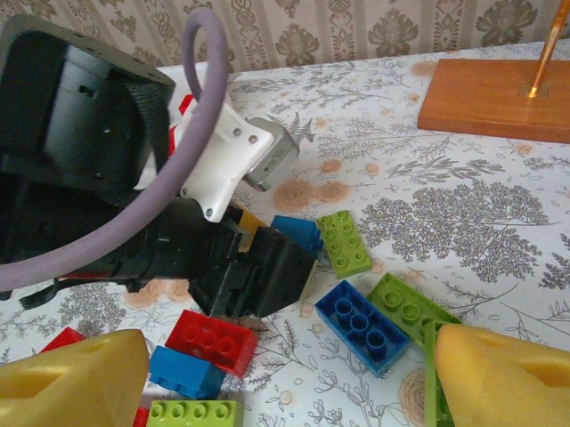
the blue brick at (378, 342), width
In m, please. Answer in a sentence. The true width of the blue brick at (378, 342) is 0.033 m.
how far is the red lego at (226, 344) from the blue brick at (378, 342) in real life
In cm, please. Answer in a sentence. The distance of the blue brick at (378, 342) from the red lego at (226, 344) is about 11.2 cm.
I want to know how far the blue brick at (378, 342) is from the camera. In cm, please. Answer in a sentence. The blue brick at (378, 342) sits 24.2 cm from the camera.
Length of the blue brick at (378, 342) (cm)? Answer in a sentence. Along its longest axis, the blue brick at (378, 342) measures 6.5 cm.
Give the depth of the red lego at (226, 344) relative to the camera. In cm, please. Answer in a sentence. From the viewpoint of this photo, the red lego at (226, 344) is 26.1 cm away.
